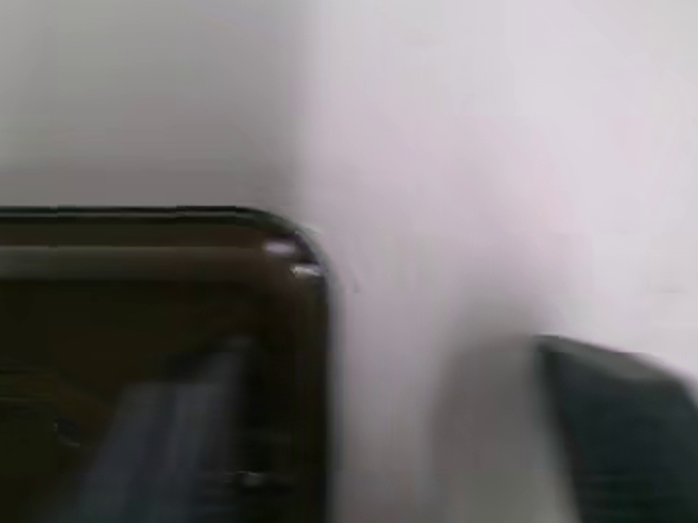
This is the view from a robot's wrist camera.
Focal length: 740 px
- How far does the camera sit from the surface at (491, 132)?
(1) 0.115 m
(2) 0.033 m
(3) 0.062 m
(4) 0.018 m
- (1)
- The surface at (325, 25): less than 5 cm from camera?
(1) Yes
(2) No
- (2)
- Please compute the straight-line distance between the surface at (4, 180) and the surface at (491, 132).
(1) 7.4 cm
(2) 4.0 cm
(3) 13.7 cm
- (1)
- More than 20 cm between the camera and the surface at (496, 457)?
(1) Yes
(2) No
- (2)
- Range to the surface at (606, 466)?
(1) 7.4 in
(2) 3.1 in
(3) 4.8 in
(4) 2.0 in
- (2)
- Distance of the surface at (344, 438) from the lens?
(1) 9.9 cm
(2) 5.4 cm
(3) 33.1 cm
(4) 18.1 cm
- (1)
